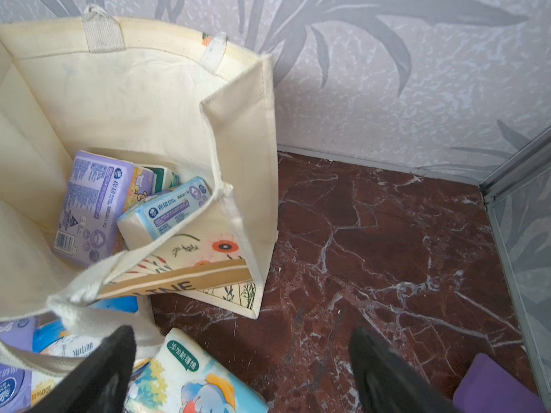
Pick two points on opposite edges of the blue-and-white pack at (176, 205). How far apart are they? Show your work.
True span ≈ 13.6 cm
Edges: (121, 234), (208, 189)
Apparent span = √((208 − 121)² + (234 − 189)²) = 98 px
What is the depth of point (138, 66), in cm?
31.7
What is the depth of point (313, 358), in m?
0.339
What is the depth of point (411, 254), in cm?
40.6
